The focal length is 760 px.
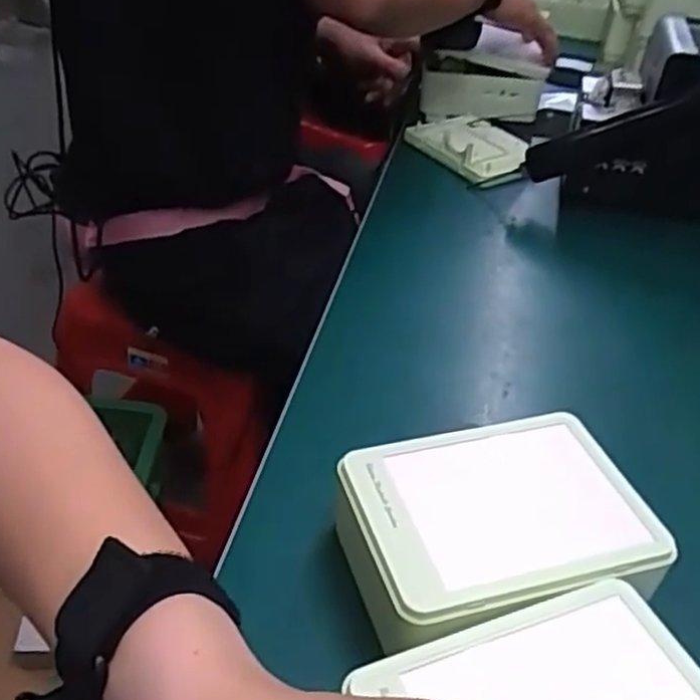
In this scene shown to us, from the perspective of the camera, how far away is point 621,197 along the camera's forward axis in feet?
2.491

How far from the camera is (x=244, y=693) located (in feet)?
0.671

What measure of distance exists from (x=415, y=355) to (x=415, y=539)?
19.9 centimetres

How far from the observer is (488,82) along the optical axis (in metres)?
0.917

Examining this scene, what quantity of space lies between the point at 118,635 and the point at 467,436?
0.748 ft

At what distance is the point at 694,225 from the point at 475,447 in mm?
457

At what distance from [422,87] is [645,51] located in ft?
0.816

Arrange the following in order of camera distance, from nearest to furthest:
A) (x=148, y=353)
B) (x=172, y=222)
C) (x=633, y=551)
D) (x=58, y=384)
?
(x=58, y=384), (x=633, y=551), (x=172, y=222), (x=148, y=353)

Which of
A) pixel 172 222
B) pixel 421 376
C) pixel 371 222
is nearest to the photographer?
pixel 421 376

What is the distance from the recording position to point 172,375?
0.992 metres

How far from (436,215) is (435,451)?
1.202 feet

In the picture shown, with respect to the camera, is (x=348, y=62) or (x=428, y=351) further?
(x=348, y=62)

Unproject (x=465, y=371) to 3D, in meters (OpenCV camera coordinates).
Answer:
(0.080, 0.015, 0.529)

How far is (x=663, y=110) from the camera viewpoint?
684mm

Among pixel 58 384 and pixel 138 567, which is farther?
pixel 58 384

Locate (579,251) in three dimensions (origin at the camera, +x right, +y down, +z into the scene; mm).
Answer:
(211, -90, 711)

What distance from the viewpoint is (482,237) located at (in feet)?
2.279

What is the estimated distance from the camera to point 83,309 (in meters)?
0.964

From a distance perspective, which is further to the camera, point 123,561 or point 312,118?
point 312,118

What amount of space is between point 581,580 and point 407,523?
0.267 feet

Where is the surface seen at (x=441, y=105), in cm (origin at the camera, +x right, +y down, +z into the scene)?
(11.0, -29.4, 93.5)

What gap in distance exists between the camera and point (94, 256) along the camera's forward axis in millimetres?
921

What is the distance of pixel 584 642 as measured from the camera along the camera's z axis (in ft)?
1.047
